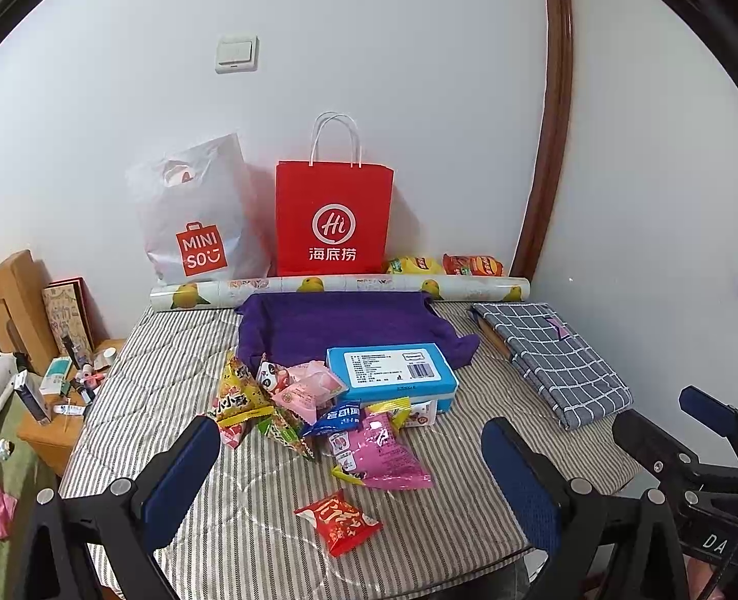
(1) From where this photo was taken, how far away is the paper roll at pixel <336, 287>?
1. 10.9in
2. 23.9in
Solution: 2. 23.9in
(2) Compute the norm of the vector from the blue box at pixel <391, 374> to the red packet at pixel <338, 522>.
1. 15.6in
2. 7.4in
Solution: 2. 7.4in
(3) The purple cloth tray at pixel <336, 327> or the pink packet at pixel <381, 453>: which one is farther away from the camera?
1. the purple cloth tray
2. the pink packet
Solution: 1. the purple cloth tray
(4) Distance from camera: which is greater, the red packet at pixel <338, 522> or the red paper bag at pixel <332, 220>?
1. the red paper bag
2. the red packet
Solution: 1. the red paper bag
(5) How far is the spot at pixel <601, 284> beyond the white Miniso bag at pixel <197, 224> as seen from the camera?
1. 4.4in
2. 7.4in
3. 12.4in
Solution: 1. 4.4in
(6) Kindly provide the distance between the pink packet at pixel <381, 453> and the purple cloth tray at pixel <336, 327>.
1. 11.8in
2. 17.9in
Solution: 1. 11.8in
(7) Roughly how far is the white Miniso bag at pixel <197, 224> from the spot at pixel <601, 284> in the actual scene?
1. 35.2in
2. 63.0in
3. 11.0in
4. 19.7in
Solution: 1. 35.2in
